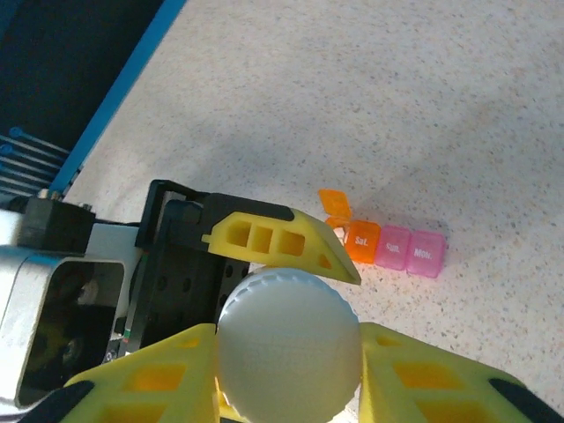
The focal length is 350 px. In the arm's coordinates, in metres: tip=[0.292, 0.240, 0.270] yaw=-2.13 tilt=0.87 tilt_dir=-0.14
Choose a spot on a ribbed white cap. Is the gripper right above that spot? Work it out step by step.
Ribbed white cap: pixel (286, 339)
Where the gripper would land: (288, 343)
Offset right in the image ≈ 0.004 m
Offset up in the image ≈ 0.001 m
Image right, in the arm's axes = (cos(yaw), sin(yaw)) = (cos(-2.13), sin(-2.13)) = (-0.531, -0.848)
Image up, in the arm's axes = (-sin(yaw), cos(yaw)) = (0.848, -0.531)
Move = offset right × image right + offset up × image up = 0.004 × (-0.531, -0.848) + 0.001 × (0.848, -0.531) = (-0.001, -0.004) m
Goal = tip + move = (0.292, 0.240) + (-0.001, -0.004) = (0.291, 0.236) m
Distance to move = √((-0.001)² + (-0.004)²) = 0.004 m
Lined up (within 0.02 m)? 0.004 < 0.02, so yes
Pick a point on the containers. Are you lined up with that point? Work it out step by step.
Containers: pixel (393, 247)
Where the gripper would land: (288, 343)
Offset right in the image ≈ -0.004 m
Offset up in the image ≈ 0.073 m
Image right, in the arm's axes = (cos(yaw), sin(yaw)) = (cos(-2.13), sin(-2.13)) = (-0.531, -0.848)
Image up, in the arm's axes = (-sin(yaw), cos(yaw)) = (0.848, -0.531)
Move = offset right × image right + offset up × image up = -0.004 × (-0.531, -0.848) + 0.073 × (0.848, -0.531) = (0.064, -0.035) m
Goal = tip + move = (0.292, 0.240) + (0.064, -0.035) = (0.356, 0.205) m
Distance to move = √(0.064² + (-0.035)²) = 0.073 m
Lined up (within 0.02 m)? 0.073 ≥ 0.02, so no
